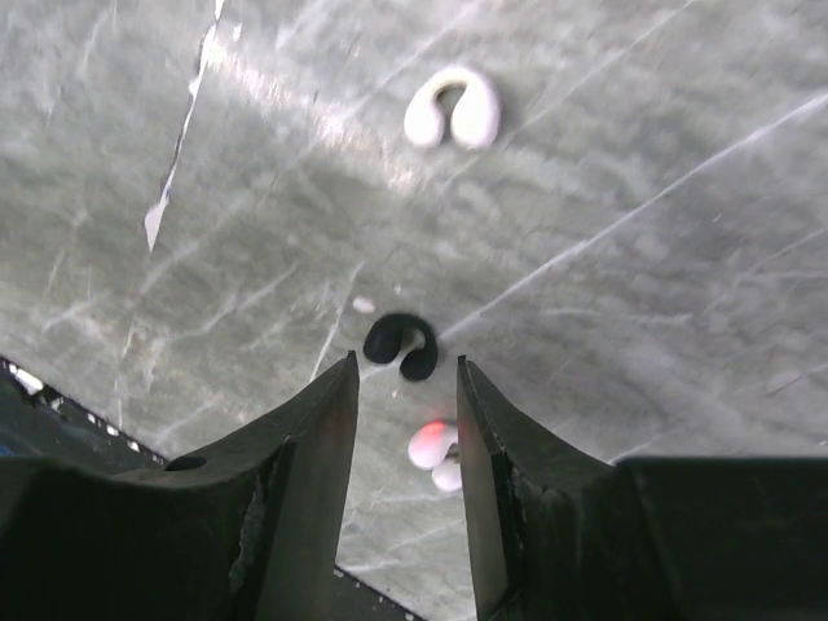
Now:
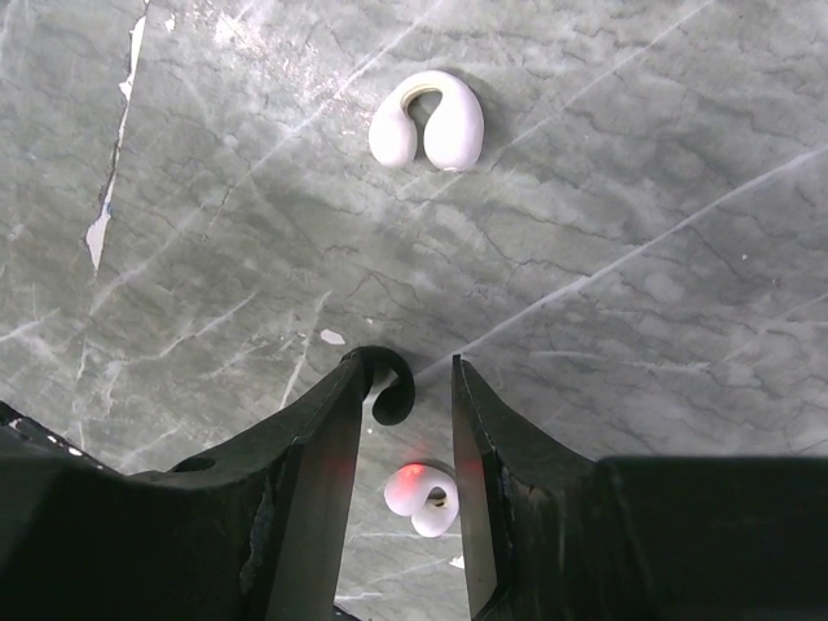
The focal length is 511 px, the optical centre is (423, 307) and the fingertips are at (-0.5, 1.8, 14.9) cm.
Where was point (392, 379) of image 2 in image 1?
[418, 341]
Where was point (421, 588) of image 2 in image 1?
[438, 552]
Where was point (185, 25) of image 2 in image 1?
[249, 34]
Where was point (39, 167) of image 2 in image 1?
[108, 159]
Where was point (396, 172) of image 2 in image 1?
[424, 154]
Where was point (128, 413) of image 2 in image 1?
[168, 389]
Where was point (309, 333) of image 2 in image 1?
[343, 302]
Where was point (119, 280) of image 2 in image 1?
[171, 259]
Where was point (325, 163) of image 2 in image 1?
[364, 148]
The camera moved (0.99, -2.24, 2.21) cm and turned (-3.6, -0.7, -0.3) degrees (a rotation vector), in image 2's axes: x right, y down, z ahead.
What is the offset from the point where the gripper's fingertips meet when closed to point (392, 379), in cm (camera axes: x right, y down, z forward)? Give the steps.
Same point in image 1: (418, 341)
Lens distortion: small
With the camera's turn undone = (418, 341) rotated by (3.6, 0.7, 0.3) degrees = (424, 309)
Parallax in y = 309 − 379 = -70 px
Pixels from centre = 309 − 307 = 2 px
Depth = (focal length × move down − pixels from centre × move ahead) / parallax = (511 × (-2.24) − 2 × 2.21) / (-70) = (-1144.64 − 4.42) / (-70) = -1149.06 / (-70) = 16.4 cm
Right of the camera = (x − centre x) × depth / focal length = (392 − 423) × 16.4 / 511 = -1.0 cm
Down from the camera = (y − centre y) × depth / focal length = (379 − 307) × 16.4 / 511 = 2.3 cm
From the fingertips = (right, down, depth) − fingertips = (-1.0, 2.3, 16.4) − (-0.5, 1.8, 14.9) = (-0.5, 0.5, 1.5) cm
Would the fingertips close on that exact spot? maybe
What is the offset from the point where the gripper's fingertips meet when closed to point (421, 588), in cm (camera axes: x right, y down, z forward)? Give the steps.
Same point in image 1: (438, 552)
Lens distortion: small
With the camera's turn undone = (438, 552) rotated by (3.6, 0.7, 0.3) degrees = (443, 514)
Parallax in y = 514 − 588 = -74 px
Pixels from centre = 514 − 307 = 207 px
Depth = (focal length × move down − pixels from centre × move ahead) / parallax = (511 × (-2.24) − 207 × 2.21) / (-74) = (-1144.64 − 457.47) / (-74) = -1602.11 / (-74) = 21.7 cm
Right of the camera = (x − centre x) × depth / focal length = (421 − 423) × 21.7 / 511 = -0.1 cm
Down from the camera = (y − centre y) × depth / focal length = (588 − 307) × 21.7 / 511 = 11.9 cm
From the fingertips = (right, down, depth) − fingertips = (-0.1, 11.9, 21.7) − (-0.5, 1.8, 14.9) = (0.4, 10.1, 6.8) cm
Would the fingertips close on that exact spot? no
